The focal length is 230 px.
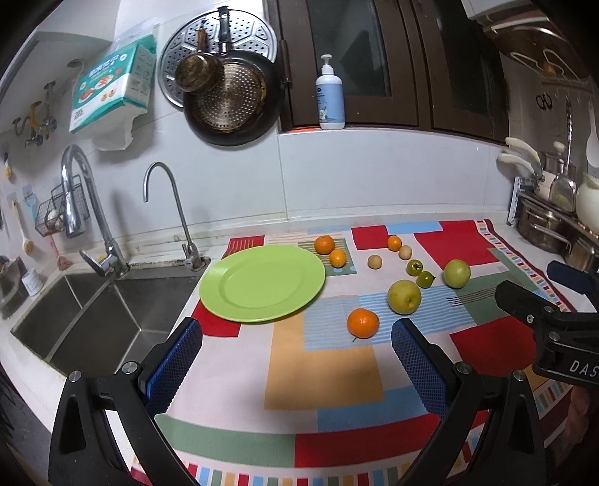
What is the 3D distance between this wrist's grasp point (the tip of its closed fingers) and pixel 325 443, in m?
0.150

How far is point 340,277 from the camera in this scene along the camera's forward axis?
0.397m

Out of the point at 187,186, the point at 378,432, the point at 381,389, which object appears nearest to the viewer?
the point at 378,432

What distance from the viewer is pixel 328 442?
162mm

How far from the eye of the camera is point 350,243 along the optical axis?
0.497 metres

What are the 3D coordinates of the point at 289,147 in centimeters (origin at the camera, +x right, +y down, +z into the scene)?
(-1.7, -23.5, 47.0)

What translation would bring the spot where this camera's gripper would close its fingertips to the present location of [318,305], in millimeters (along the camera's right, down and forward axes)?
(33, 43, 210)

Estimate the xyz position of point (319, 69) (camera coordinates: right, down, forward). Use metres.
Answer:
(0.057, -0.453, 0.430)

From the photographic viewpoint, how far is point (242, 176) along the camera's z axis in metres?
0.504

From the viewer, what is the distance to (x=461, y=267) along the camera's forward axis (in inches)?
12.12

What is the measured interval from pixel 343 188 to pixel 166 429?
1.815ft

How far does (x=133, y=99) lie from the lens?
31.3cm

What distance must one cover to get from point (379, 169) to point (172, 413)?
1.934 feet

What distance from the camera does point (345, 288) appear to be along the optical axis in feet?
1.207

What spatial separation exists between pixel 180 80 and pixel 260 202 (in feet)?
1.115

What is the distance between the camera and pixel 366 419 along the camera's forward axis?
178mm

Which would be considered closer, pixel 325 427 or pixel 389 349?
pixel 325 427

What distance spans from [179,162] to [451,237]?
685 mm

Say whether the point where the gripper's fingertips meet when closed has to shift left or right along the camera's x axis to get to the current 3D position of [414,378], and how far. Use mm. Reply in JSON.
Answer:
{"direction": "right", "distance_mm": 50}

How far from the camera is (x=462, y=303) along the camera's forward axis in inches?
11.47

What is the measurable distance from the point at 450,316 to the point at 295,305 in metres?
0.234

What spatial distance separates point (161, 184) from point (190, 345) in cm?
56.0

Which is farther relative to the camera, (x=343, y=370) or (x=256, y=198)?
(x=256, y=198)

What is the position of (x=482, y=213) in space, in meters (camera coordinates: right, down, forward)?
(0.547, -0.119, 0.510)

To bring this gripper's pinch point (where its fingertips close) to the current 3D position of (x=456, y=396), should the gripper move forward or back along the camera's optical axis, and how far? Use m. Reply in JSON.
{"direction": "back", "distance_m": 0.082}

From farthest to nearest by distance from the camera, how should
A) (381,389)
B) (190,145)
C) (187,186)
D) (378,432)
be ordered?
(187,186) → (190,145) → (381,389) → (378,432)
